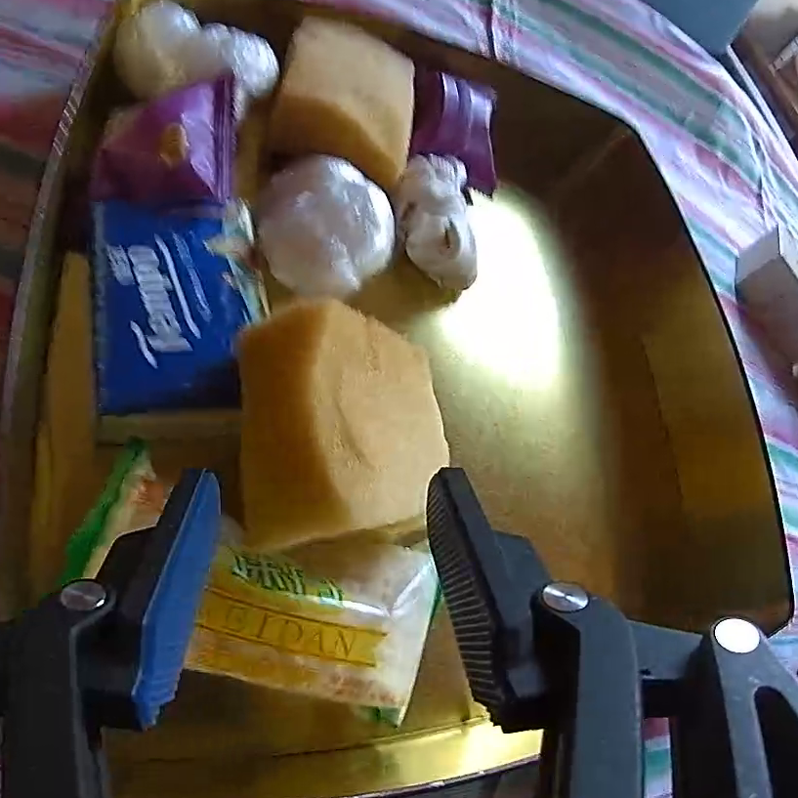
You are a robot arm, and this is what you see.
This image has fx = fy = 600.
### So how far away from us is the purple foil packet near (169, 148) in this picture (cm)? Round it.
18

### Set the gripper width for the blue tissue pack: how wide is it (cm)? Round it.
5

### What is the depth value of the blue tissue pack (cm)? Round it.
17

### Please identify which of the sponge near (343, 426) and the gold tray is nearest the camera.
sponge

